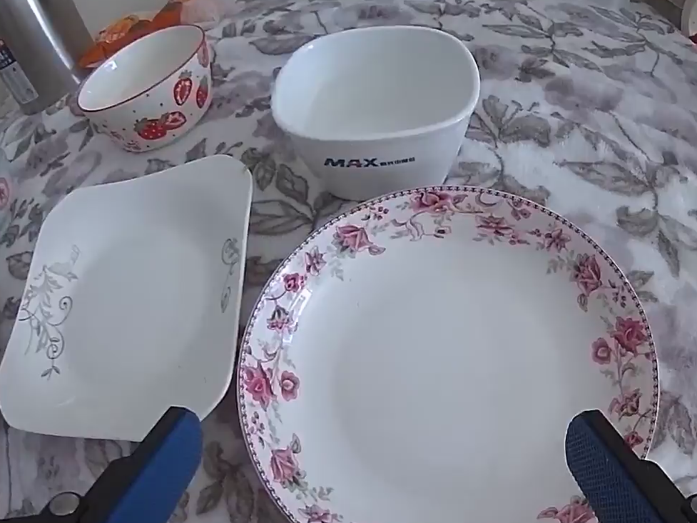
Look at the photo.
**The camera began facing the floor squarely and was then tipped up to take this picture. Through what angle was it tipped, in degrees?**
33

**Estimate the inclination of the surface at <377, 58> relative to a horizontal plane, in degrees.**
77

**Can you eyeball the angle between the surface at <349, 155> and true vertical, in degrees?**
12

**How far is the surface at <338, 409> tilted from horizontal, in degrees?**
9

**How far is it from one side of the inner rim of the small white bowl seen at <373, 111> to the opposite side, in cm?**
10.5

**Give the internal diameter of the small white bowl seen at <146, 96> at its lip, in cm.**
10.5

